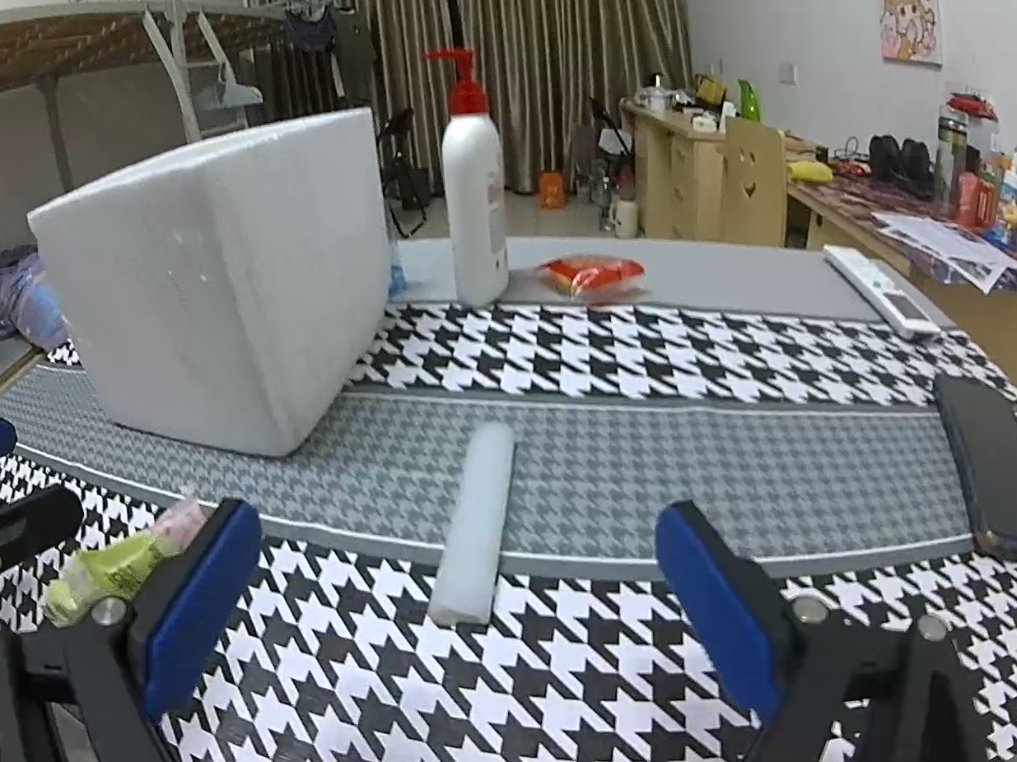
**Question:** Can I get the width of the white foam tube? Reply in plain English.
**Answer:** It's about 2.2 centimetres across.

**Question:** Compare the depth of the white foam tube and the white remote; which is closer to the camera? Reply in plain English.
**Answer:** Looks like the white foam tube.

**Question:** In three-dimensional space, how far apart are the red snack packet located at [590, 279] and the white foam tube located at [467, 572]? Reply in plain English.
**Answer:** The distance is about 26.3 centimetres.

